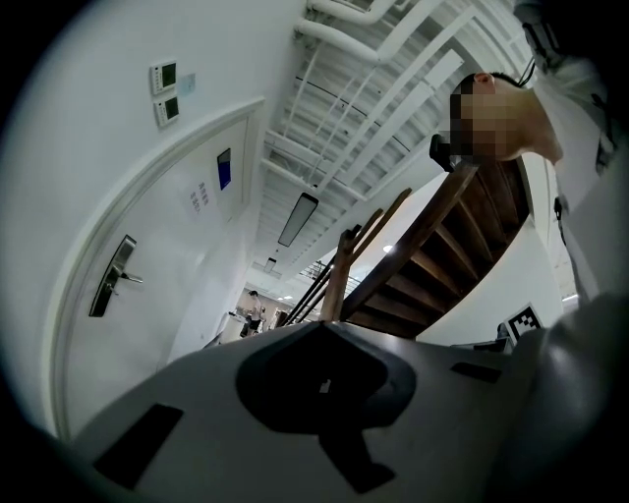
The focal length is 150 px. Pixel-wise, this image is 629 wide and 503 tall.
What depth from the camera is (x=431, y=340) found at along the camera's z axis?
55.83 inches

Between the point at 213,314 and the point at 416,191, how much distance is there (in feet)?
10.716

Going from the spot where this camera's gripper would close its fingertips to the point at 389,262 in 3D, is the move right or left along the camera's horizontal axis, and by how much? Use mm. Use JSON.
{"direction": "right", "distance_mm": 563}

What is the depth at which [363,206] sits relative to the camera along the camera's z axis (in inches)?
57.90

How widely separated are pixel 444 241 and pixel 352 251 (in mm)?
921

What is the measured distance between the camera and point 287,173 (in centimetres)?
131.8

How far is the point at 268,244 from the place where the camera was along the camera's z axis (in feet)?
10.939

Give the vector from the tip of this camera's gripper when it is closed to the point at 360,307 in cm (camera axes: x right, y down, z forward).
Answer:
(36.9, 45.5, 111.6)

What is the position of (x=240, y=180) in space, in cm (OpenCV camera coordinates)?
(-64.4, -57.9, 108.6)

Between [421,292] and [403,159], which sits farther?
[421,292]

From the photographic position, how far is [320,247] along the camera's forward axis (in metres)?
2.622

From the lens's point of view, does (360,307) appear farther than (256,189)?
No

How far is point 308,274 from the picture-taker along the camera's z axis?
507.2 centimetres

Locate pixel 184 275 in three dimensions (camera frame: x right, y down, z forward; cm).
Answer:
(-95.3, 18.8, 83.9)

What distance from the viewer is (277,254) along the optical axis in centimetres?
368.4

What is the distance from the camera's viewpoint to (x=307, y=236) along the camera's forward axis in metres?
2.649

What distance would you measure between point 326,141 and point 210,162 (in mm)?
1011

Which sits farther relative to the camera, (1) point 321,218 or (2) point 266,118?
(1) point 321,218

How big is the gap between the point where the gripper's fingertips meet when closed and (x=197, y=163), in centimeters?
84.9

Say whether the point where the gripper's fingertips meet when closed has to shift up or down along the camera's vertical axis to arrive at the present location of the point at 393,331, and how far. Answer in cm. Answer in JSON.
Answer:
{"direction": "down", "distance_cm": 92.4}

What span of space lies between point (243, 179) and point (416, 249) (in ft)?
4.868

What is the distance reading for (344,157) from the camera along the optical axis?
1.016m

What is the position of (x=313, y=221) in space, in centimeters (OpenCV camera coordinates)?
(-6.8, -43.6, 227.0)

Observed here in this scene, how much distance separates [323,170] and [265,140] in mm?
579

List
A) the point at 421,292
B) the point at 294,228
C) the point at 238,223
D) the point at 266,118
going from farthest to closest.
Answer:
the point at 294,228 → the point at 238,223 → the point at 421,292 → the point at 266,118

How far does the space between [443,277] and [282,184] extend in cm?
209.1

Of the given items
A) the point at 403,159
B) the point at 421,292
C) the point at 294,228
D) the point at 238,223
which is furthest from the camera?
the point at 294,228
